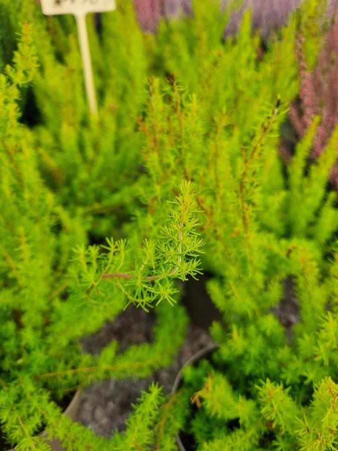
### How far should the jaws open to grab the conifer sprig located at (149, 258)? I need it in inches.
1.3 in

